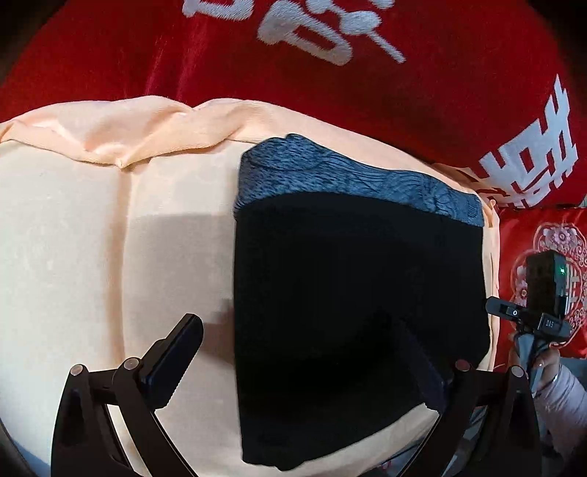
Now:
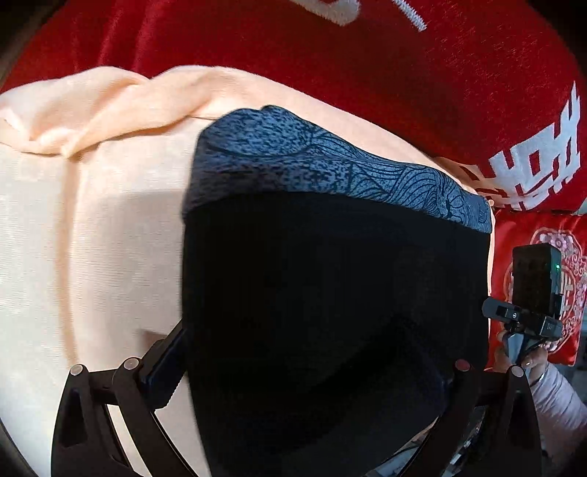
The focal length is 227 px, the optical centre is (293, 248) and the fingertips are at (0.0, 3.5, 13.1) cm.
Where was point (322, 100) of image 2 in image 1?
[329, 123]
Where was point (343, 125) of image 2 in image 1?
[347, 143]
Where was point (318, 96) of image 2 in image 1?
[326, 120]
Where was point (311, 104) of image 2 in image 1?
[321, 127]
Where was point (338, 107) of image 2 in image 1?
[343, 127]
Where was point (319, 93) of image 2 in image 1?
[327, 117]
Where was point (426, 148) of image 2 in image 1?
[423, 157]
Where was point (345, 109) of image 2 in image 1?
[348, 129]
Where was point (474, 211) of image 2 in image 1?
[462, 207]
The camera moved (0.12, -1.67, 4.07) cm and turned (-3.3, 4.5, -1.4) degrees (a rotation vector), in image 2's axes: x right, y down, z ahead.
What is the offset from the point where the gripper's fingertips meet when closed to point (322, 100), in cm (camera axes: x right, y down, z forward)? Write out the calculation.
In image 1: (329, 123)
Lens distortion: too large to triangulate
Estimated depth ~ 14.5 cm
Right of the camera ~ 2.2 cm
Down from the camera ~ -11.3 cm
From the fingertips = (right, down, depth) - fingertips = (2.2, -11.3, 14.5) - (0.0, 3.5, 13.1) = (2.2, -14.8, 1.4) cm
Between the fingers? no
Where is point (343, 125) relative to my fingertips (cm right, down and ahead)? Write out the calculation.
In image 1: (347, 143)
Lens distortion: too large to triangulate
Estimated depth ~ 14.7 cm
Right of the camera ~ 3.7 cm
Down from the camera ~ -9.1 cm
From the fingertips = (right, down, depth) - fingertips = (3.7, -9.1, 14.7) - (0.0, 3.5, 13.1) = (3.7, -12.6, 1.6) cm
Between the fingers? no
